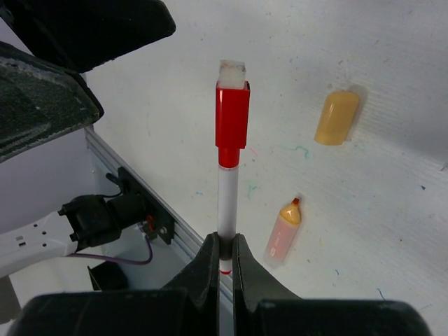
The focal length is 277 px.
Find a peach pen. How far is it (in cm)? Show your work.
Pixel: (283, 228)
Edge pixels: (274, 228), (295, 236)
Size in pixels = √((295 − 274)² + (236 − 228)²) = 22 px
Physical size ≈ 2.4 cm
Depth = focal length × physical size ÷ size in pixels = 277 × 2.4 ÷ 22 = 30.2 cm
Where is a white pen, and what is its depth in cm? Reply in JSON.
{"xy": [225, 199], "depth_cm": 12.3}
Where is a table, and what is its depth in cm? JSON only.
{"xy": [392, 41], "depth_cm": 17.5}
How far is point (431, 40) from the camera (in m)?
0.161
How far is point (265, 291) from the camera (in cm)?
7.2
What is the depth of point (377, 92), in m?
0.191
